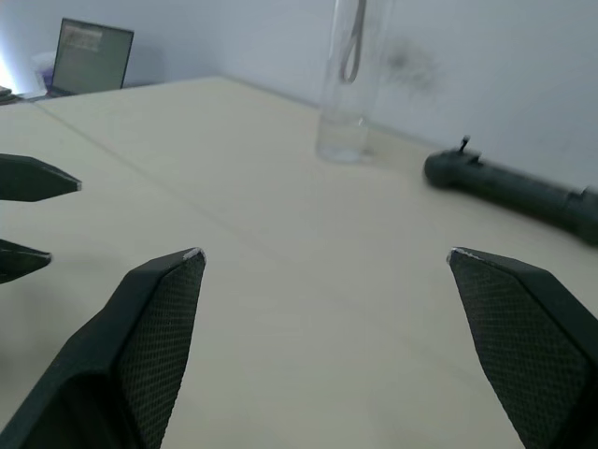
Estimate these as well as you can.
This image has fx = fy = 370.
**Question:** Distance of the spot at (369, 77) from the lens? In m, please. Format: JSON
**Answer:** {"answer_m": 0.449}

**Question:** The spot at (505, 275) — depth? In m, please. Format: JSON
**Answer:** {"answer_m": 0.076}

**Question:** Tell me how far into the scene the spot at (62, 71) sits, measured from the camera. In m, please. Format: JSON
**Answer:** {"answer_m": 0.999}

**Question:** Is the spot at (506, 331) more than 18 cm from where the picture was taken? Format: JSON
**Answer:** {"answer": false}

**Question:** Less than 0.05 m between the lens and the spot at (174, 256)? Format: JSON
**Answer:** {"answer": false}

